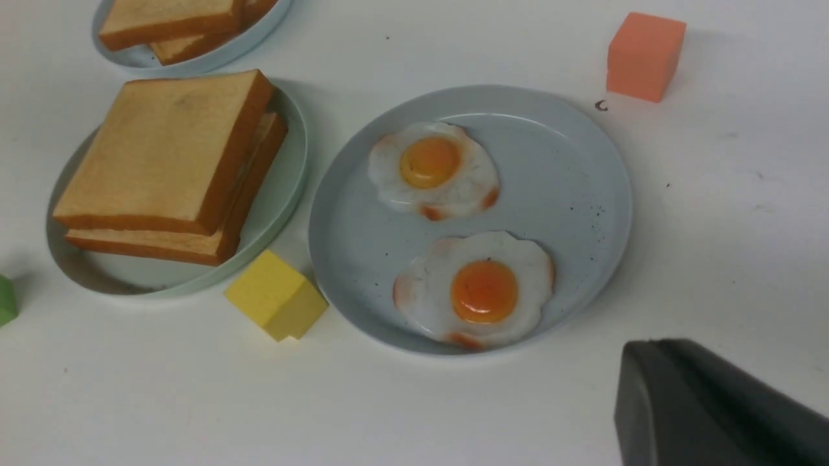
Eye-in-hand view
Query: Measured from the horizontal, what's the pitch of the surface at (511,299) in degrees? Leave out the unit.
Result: 16
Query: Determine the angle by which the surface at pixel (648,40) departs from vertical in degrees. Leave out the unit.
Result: 89
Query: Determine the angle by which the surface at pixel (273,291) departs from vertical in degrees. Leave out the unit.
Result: 89
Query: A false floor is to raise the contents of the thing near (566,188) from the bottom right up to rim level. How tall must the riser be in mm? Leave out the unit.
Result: 16
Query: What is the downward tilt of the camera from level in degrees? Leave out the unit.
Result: 56
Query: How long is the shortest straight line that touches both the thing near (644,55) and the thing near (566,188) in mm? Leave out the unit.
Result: 34
